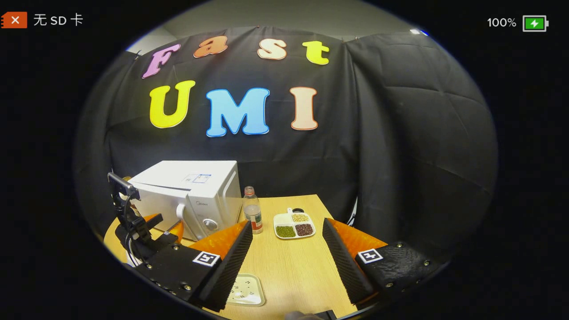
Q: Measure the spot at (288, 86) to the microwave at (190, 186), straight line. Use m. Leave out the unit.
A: 0.738
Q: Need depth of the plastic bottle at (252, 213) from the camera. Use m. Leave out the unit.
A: 0.426
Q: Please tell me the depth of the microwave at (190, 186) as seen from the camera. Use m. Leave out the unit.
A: 0.333
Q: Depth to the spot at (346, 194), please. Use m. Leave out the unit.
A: 0.866
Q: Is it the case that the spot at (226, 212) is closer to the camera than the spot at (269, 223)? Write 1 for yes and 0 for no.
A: 1
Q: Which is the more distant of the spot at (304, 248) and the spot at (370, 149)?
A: spot at (370, 149)
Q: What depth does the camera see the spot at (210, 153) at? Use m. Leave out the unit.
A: 0.710
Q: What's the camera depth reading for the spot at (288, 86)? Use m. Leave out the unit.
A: 0.700
